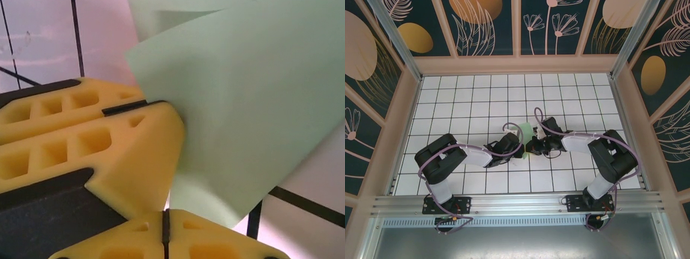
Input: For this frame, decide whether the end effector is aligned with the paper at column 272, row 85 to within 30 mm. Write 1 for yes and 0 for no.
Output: 0
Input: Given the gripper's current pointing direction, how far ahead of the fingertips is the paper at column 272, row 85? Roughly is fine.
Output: 7 mm from the fingertips.
